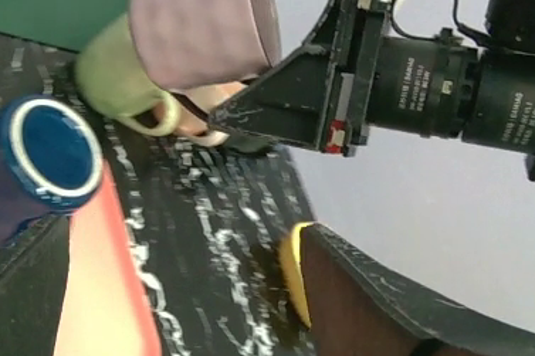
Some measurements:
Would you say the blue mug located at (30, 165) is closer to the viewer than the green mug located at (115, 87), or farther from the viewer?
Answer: closer
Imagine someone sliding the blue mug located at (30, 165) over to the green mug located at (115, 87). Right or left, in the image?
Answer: right
